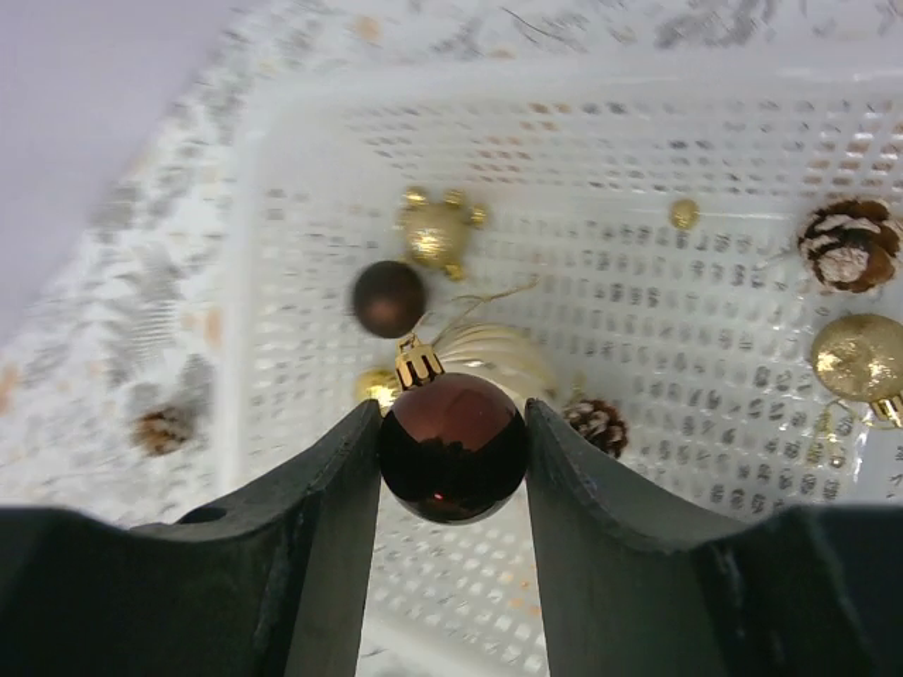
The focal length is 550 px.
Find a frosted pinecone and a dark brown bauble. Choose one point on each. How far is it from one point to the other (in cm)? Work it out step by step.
Frosted pinecone: at (600, 423), depth ≈ 27.4 cm
Dark brown bauble: at (453, 433), depth ≈ 12.4 cm
Offset in the image plane ≈ 7.4 cm
Depth offset = 27.4 − 12.4 = 15.0 cm
Straight-line distance = √(offset in the image plane² + depth offset²) = √(7.4² + 15.0²) = 16.7 cm
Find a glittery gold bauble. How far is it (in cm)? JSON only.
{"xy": [438, 226], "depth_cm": 31.1}
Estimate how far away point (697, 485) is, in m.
0.286
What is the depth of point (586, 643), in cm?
6.7
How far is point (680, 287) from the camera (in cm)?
28.4
